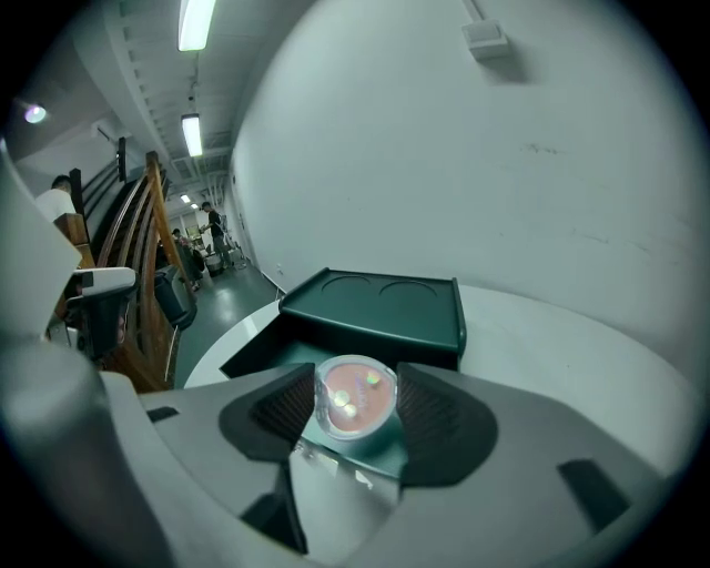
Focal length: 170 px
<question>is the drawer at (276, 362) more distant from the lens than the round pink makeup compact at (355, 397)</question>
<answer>yes</answer>
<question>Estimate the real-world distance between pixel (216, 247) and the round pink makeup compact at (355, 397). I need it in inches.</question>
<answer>161.1 in</answer>
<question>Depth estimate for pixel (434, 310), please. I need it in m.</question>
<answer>0.193 m</answer>
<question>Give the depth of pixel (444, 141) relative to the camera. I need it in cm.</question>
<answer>29.1 cm</answer>
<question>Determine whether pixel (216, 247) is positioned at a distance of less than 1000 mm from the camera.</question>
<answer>no</answer>
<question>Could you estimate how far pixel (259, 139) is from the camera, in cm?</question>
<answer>103.0 cm</answer>
